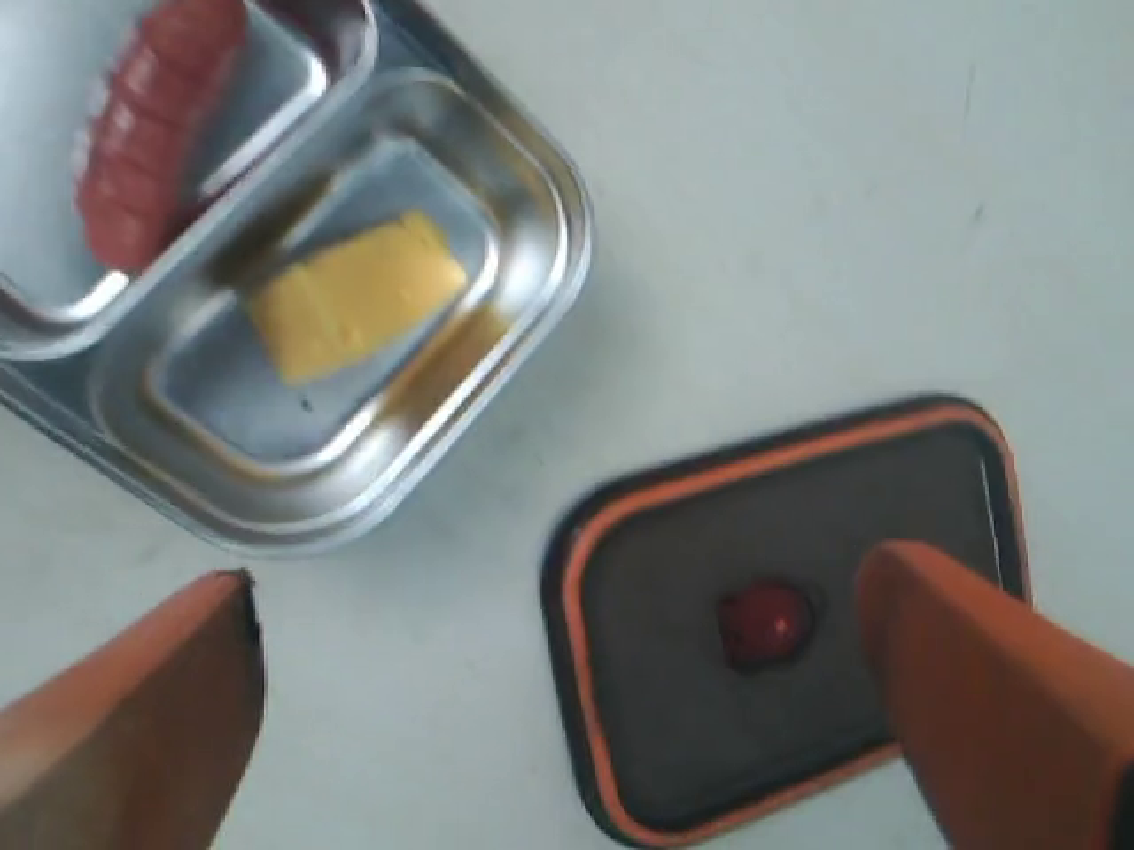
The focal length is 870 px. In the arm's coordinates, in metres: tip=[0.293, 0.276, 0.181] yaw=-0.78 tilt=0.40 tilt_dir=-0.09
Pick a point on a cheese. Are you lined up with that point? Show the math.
Cheese: pixel (351, 300)
Going straight down, the gripper lands at: (405, 444)
Gap right in the image: about -0.015 m
Gap up in the image: about 0.043 m
Image right, in the arm's axes = (cos(yaw), sin(yaw)) = (cos(-0.78), sin(-0.78)) = (0.711, -0.703)
Image up, in the arm's axes = (-sin(yaw), cos(yaw)) = (0.703, 0.711)
Move = gap right * image right + gap up * image up = -0.015 * (0.711, -0.703) + 0.043 * (0.703, 0.711) = (0.020, 0.041) m
Goal = tip + move = (0.293, 0.276) + (0.020, 0.041) = (0.313, 0.317) m
Distance to move = sqrt(0.020^2 + 0.041^2) = 0.046 m
Lined up (within 0.02 m)? 0.046 >= 0.02, so no
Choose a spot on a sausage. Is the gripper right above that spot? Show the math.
Sausage: pixel (170, 78)
Going straight down, the gripper lands at: (405, 444)
Gap right in the image: about -0.064 m
Gap up in the image: about 0.107 m
Image right, in the arm's axes = (cos(yaw), sin(yaw)) = (cos(-0.78), sin(-0.78)) = (0.711, -0.703)
Image up, in the arm's axes = (-sin(yaw), cos(yaw)) = (0.703, 0.711)
Move = gap right * image right + gap up * image up = -0.064 * (0.711, -0.703) + 0.107 * (0.703, 0.711) = (0.030, 0.121) m
Goal = tip + move = (0.293, 0.276) + (0.030, 0.121) = (0.323, 0.397) m
Distance to move = sqrt(0.030^2 + 0.121^2) = 0.125 m
Lined up (within 0.02 m)? 0.125 >= 0.02, so no
